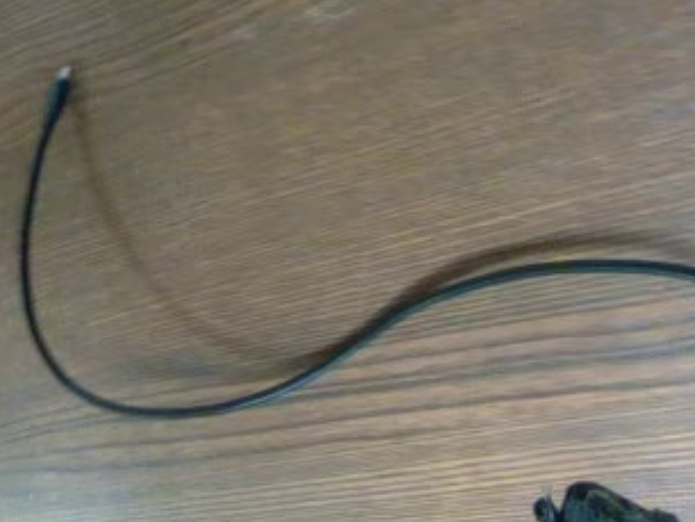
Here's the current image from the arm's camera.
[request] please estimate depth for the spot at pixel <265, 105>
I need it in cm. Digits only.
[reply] 30.5
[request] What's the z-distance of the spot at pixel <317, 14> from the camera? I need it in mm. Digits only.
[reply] 296
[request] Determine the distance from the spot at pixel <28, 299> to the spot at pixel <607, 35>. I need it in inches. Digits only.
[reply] 10.7
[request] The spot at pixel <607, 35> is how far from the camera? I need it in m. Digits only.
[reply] 0.272
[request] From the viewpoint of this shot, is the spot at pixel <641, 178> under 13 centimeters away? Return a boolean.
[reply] False
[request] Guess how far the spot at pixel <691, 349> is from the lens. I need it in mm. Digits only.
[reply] 273
